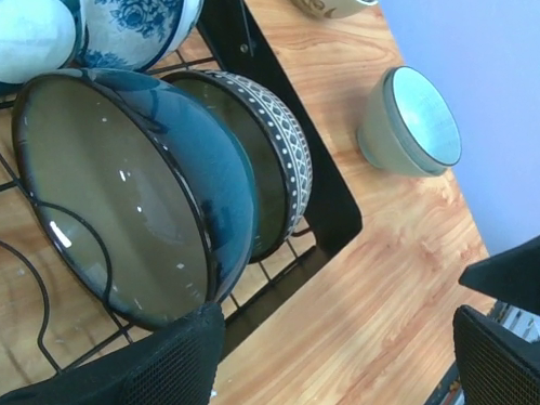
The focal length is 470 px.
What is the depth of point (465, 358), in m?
0.13
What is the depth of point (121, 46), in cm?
22.1
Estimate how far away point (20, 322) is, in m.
0.23
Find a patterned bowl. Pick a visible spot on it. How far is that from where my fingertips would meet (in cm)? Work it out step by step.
Where the fingertips would meet: pixel (336, 314), depth ≈ 14.9 cm
Patterned bowl: pixel (130, 17), depth ≈ 21.1 cm
Ahead = object depth - fingertip depth = 21.1 - 14.9 = 6.2 cm
Right of the fingertips ≈ -9.4 cm
Down from the fingertips ≈ -12.7 cm
Total distance = sqrt(ahead^2 + right^2 + down^2) = sqrt(6.2^2 + (-9.4)^2 + (-12.7)^2) = 17.0 cm
